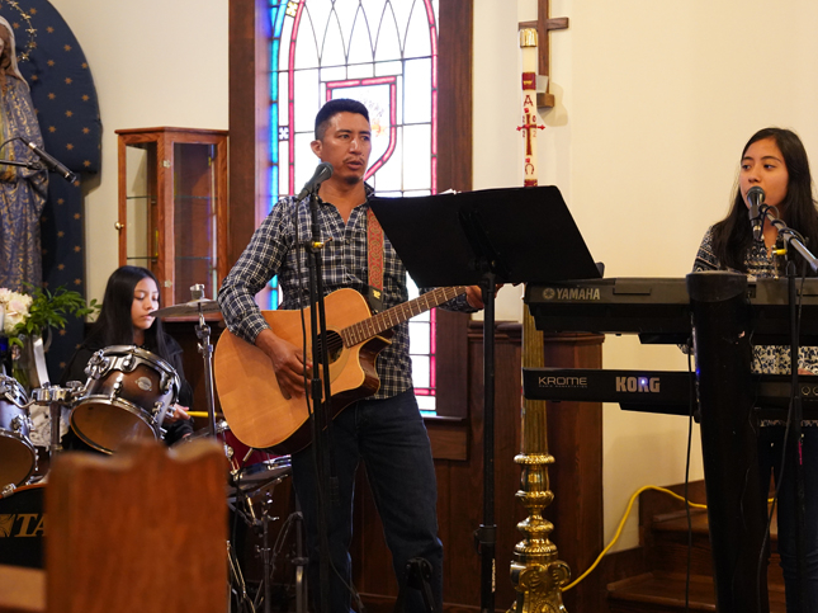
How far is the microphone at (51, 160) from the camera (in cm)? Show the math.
Opposite edges: (20, 138), (76, 180)
Real span parallel to the image plane: about 31.2 cm
Span in the image = sqrt((76 - 20)^2 + (180 - 138)^2) = 70 px
Focal length: about 950 px
Depth = focal length * real span / span in the image = 950 * 31.2 / 70 = 423.4 cm
